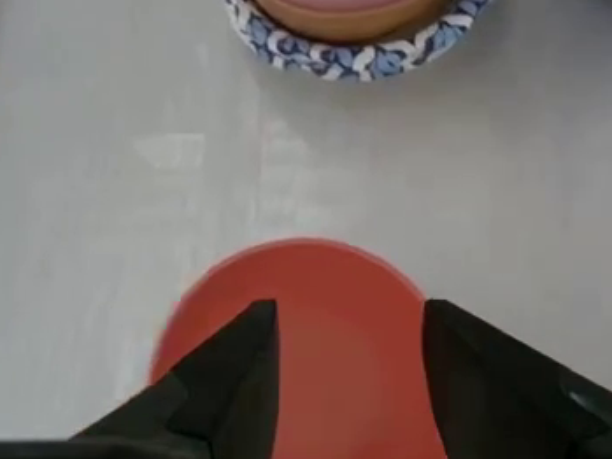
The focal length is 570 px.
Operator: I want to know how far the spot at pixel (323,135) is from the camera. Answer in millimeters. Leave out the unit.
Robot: 381
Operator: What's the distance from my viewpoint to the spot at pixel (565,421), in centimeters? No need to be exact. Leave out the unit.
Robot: 6
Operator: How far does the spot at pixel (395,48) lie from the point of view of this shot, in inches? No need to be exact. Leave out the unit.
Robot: 13
